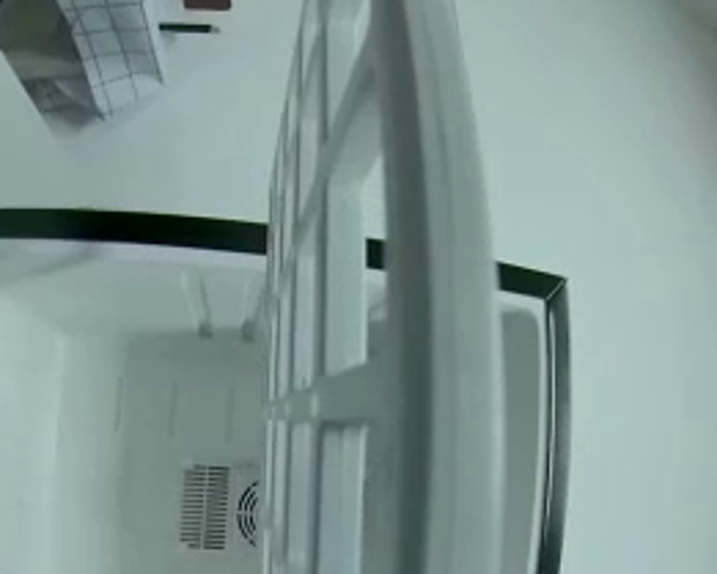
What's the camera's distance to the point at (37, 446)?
304 millimetres

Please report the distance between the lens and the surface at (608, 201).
980 millimetres

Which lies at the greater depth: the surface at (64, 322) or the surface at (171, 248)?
The surface at (64, 322)

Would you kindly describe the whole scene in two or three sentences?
A pale panel with a grid of openings rises through the middle of the view, partly hiding a white compartment with a dark rim. Inside the compartment, on the left, are a slatted vent and a round vent. Beyond the rim is a plain pale surface, with a white item patterned with dark grid lines and a thin dark object near the top left.

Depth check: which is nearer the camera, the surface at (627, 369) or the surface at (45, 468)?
The surface at (45, 468)

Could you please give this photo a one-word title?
Compartment

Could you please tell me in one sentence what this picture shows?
A pale slatted or grid-like panel stands upright in front of a white, dark-edged compartment with vents inside.

